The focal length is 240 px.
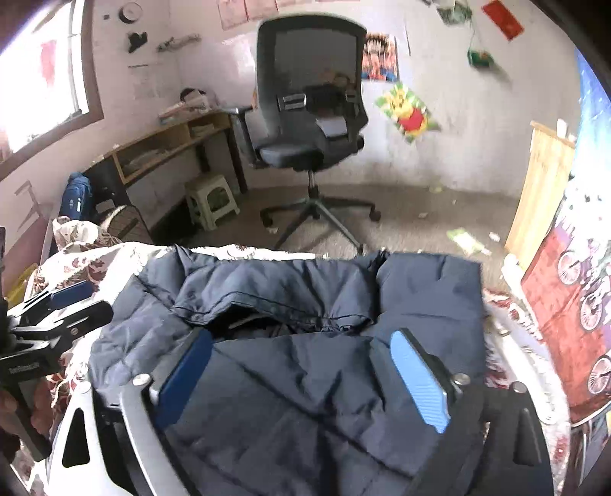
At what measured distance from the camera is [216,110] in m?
1.14

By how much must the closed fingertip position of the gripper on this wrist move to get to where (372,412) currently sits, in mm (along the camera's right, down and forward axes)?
(54, 79, 23)

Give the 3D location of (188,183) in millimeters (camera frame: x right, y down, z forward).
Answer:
(-743, -532, 1340)

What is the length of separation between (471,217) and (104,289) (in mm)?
1710

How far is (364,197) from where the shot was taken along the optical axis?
1.44 m

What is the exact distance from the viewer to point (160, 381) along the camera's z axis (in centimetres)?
6.5

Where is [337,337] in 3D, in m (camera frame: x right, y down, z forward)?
(0.032, 0.066, 0.206)

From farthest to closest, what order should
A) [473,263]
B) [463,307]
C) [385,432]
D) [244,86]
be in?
[244,86] → [473,263] → [463,307] → [385,432]

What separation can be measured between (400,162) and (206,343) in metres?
1.69

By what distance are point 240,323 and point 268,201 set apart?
1.40 metres

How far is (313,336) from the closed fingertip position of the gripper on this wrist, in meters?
0.09

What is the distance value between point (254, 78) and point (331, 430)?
5.707ft

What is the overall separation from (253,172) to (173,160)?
2.030 feet

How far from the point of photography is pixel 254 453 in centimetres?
11.6

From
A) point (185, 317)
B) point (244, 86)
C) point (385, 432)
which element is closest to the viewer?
point (385, 432)

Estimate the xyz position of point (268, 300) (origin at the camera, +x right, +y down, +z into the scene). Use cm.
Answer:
(-3.5, 3.6, 24.1)

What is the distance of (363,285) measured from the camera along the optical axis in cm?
25.0

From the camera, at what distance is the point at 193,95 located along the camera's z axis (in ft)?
3.73

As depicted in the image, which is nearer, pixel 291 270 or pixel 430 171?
pixel 291 270

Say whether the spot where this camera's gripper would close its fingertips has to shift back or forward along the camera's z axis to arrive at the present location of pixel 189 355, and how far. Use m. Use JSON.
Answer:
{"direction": "back", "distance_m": 0.046}

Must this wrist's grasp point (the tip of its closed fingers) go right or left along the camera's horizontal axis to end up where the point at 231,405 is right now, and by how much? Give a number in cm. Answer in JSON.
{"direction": "left", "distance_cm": 5.1}

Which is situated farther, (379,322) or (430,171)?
(430,171)

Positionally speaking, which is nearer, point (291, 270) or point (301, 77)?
point (291, 270)

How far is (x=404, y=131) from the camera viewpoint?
1262 mm

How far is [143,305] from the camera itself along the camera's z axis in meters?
0.27

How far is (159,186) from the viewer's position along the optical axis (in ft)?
4.01

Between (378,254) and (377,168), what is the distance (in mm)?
1445
